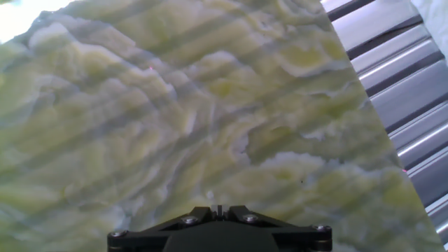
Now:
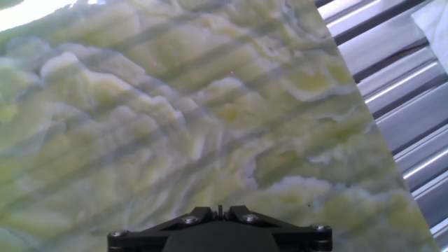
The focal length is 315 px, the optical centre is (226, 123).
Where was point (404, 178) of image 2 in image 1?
[398, 155]
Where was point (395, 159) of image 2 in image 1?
[390, 136]
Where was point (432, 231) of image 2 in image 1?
[427, 209]
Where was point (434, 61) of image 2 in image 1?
[428, 39]
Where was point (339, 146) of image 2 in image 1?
[333, 122]
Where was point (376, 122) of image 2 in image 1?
[370, 99]
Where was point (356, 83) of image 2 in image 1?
[350, 60]
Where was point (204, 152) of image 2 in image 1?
[196, 127]
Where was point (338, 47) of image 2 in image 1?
[332, 23]
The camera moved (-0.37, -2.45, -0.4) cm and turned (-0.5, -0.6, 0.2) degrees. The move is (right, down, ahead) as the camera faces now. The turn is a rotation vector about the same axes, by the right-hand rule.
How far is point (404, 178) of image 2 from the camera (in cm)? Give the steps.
In image 1: (398, 155)
Lens distortion: small
With the camera's turn undone = (398, 155) rotated by (0.5, 0.6, -0.2) degrees = (402, 152)
Shift in y = 152 - 178 = -26 px
Pixels from centre = 152 - 123 = 29 px
Depth = (focal length * move down - pixels from centre * move ahead) / shift = (315 * (-2.45) - 29 * (-0.4)) / (-26) = (-771.75 - (-11.6)) / (-26) = -760.15 / (-26) = 29.2 cm
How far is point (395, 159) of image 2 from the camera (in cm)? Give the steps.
In image 1: (390, 136)
Lens distortion: small
With the camera's turn undone = (390, 136) rotated by (0.5, 0.6, -0.2) degrees = (394, 133)
Shift in y = 133 - 159 = -26 px
Pixels from centre = 133 - 123 = 10 px
Depth = (focal length * move down - pixels from centre * move ahead) / shift = (315 * (-2.45) - 10 * (-0.4)) / (-26) = (-771.75 - (-4)) / (-26) = -767.75 / (-26) = 29.5 cm
